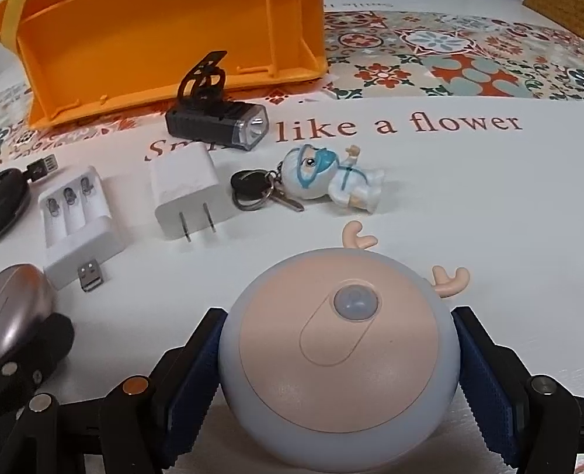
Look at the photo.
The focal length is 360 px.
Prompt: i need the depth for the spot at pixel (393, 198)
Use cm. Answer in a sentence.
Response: The spot at pixel (393, 198) is at a depth of 18.3 centimetres.

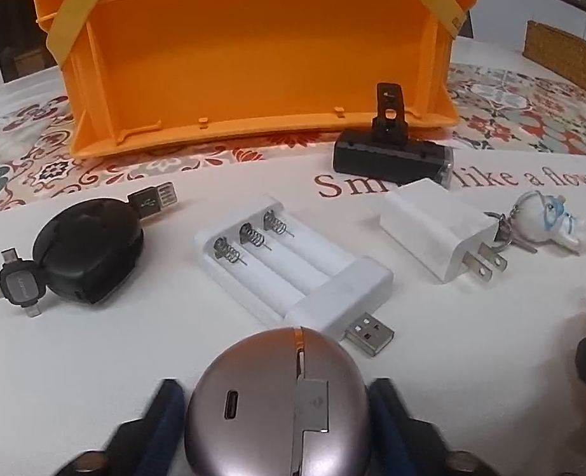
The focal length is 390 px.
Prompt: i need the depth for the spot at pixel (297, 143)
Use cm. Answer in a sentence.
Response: The spot at pixel (297, 143) is at a depth of 26.9 centimetres.

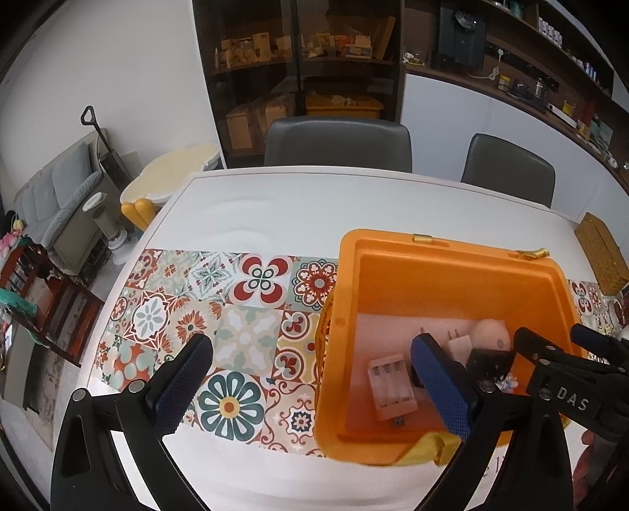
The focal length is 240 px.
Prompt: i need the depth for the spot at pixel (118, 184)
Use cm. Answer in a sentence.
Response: The spot at pixel (118, 184) is at a depth of 132.4 centimetres.

